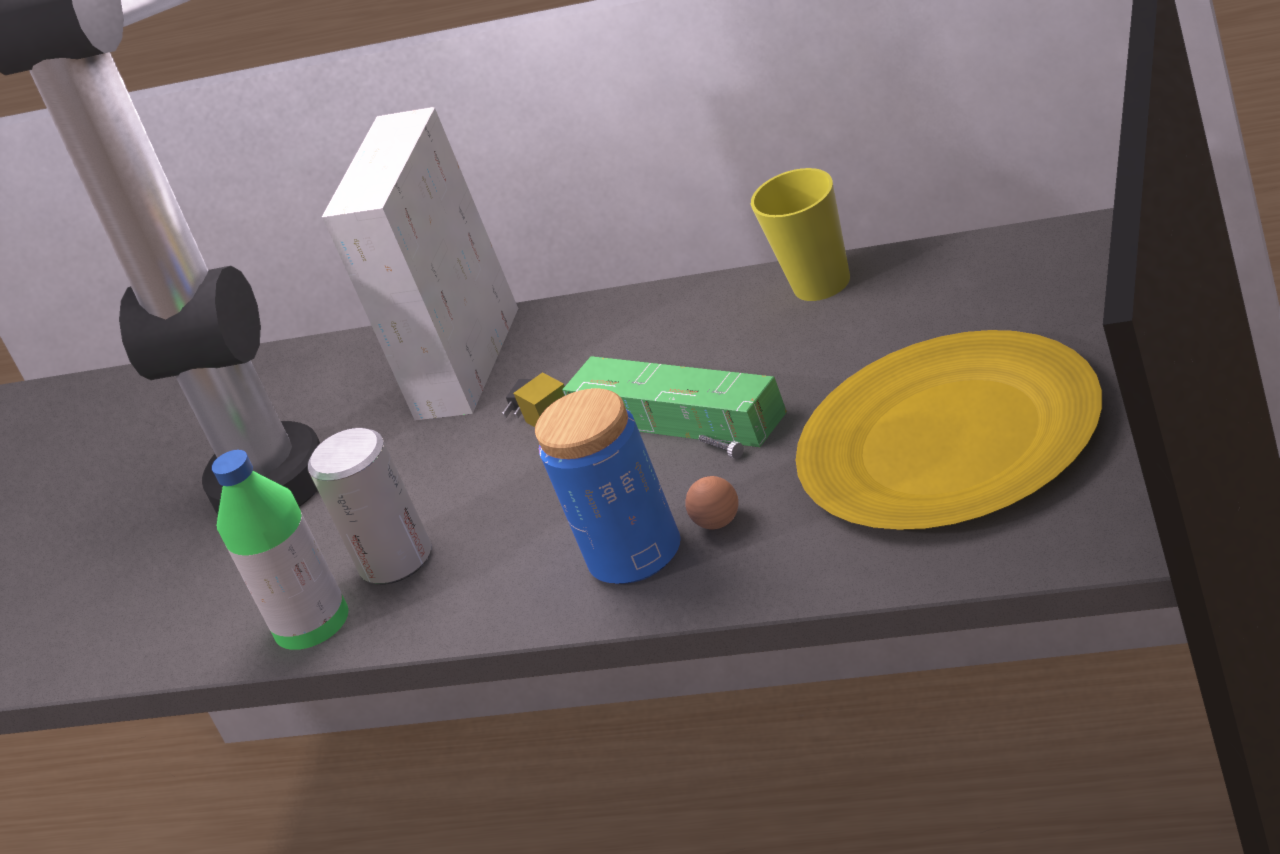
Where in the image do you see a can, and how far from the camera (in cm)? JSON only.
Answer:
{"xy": [370, 505], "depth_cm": 222.7}

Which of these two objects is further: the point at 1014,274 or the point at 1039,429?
the point at 1014,274

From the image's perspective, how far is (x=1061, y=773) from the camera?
113.47 inches

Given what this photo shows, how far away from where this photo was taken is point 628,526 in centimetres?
213.7

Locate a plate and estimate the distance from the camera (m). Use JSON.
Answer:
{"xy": [948, 429], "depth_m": 2.198}

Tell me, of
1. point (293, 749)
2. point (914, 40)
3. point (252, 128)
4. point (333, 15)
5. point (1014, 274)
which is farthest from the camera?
point (333, 15)

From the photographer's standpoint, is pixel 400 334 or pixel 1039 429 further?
pixel 400 334

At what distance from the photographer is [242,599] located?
91.62 inches

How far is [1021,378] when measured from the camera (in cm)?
221.6

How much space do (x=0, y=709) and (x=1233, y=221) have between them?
1.241 m

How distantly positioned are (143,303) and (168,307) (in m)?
0.025

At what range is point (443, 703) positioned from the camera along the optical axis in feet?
10.691

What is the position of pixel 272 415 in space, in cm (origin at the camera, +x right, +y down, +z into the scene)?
(-32.4, -1.0, 240.0)

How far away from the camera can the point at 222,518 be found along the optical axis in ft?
7.174

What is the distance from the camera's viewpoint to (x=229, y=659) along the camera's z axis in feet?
7.429

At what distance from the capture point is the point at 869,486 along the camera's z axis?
2166mm

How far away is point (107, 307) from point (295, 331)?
0.212 meters

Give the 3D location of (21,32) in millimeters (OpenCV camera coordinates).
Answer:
(-491, -313, 2160)

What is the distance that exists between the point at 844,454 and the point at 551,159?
25.71 inches
